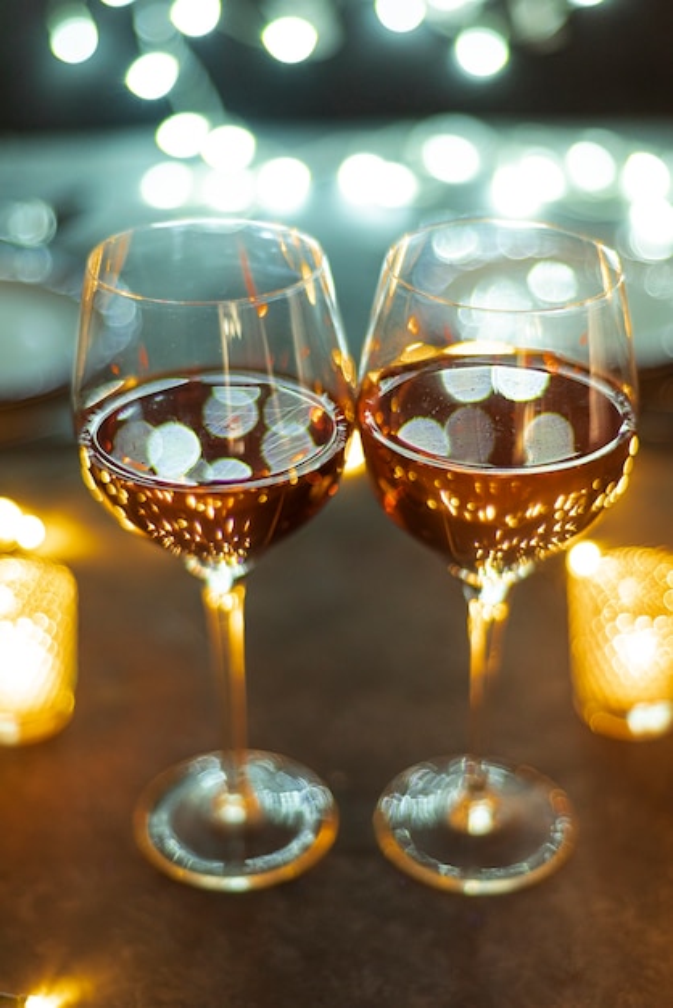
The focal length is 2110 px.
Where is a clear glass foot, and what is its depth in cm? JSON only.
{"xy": [235, 822], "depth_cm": 72.0}
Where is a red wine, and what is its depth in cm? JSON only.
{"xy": [496, 454], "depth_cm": 64.9}
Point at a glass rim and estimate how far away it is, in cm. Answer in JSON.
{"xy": [208, 226], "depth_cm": 69.2}
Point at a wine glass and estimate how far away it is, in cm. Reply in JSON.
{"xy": [493, 490], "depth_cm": 64.9}
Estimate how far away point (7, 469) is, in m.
0.83
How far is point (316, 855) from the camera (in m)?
0.69
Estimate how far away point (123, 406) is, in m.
0.67
